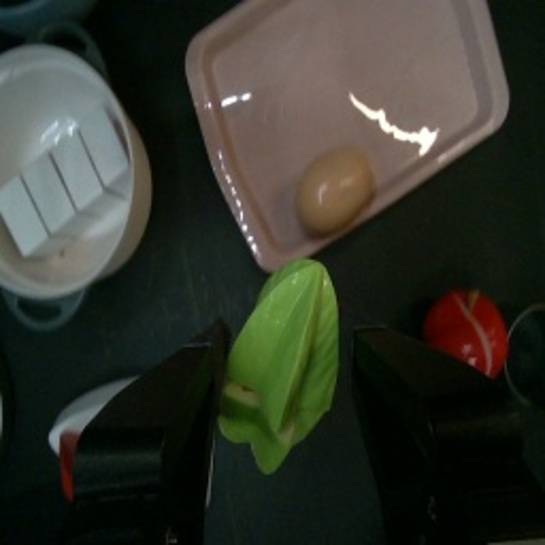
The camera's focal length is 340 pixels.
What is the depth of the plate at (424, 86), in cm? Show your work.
Actual span ≈ 25.0 cm
Opposite edges: (210, 157), (495, 39)
Apparent span = √((495 − 210)² + (157 − 39)²) = 308 px
Depth = focal length × actual span / apparent span = 340 × 25.0 / 308 = 27.6 cm
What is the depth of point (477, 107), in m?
0.286
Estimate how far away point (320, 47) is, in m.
0.284
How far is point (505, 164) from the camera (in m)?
0.289
